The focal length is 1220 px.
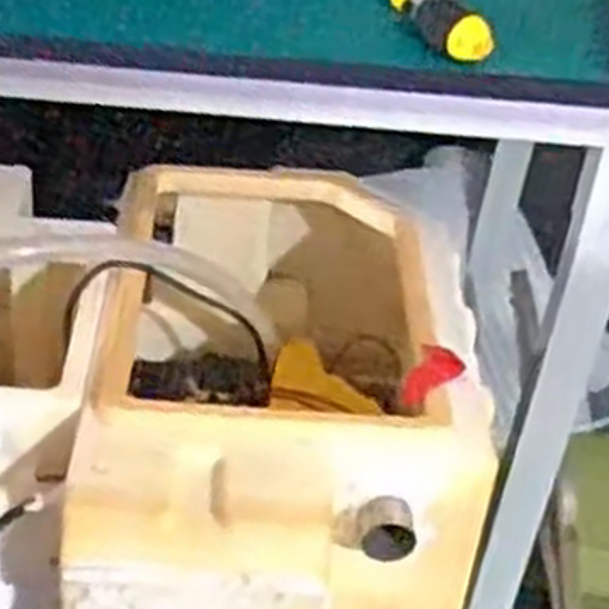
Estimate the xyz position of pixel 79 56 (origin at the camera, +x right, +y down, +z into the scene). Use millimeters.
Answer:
(-186, -204, 998)

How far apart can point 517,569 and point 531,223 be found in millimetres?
415

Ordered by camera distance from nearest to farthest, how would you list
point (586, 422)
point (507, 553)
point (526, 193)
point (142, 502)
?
point (142, 502), point (507, 553), point (526, 193), point (586, 422)

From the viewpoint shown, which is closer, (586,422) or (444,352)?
(444,352)

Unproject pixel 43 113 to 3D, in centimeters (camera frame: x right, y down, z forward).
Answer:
(-32.7, -24.0, 151.4)

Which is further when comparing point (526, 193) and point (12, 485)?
point (526, 193)

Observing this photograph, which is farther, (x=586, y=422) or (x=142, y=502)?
(x=586, y=422)

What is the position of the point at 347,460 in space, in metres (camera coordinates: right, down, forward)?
(0.024, 0.088, 0.693)

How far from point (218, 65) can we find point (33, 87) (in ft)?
0.508

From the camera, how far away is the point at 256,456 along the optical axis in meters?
0.678

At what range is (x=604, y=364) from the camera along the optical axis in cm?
155.1

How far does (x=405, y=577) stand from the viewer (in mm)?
722

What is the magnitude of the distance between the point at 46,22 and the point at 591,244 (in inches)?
18.06

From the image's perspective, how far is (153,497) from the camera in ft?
2.133

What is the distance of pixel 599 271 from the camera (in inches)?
35.99

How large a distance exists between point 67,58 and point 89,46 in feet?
0.069

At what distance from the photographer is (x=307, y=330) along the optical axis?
1.012 meters

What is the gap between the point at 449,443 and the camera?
70.3cm

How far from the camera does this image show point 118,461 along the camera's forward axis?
2.168ft

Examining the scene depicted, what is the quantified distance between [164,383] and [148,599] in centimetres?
33.8

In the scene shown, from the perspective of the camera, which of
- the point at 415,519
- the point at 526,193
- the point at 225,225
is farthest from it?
the point at 526,193

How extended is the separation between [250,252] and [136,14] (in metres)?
0.215

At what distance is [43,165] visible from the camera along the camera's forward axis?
1.532 m
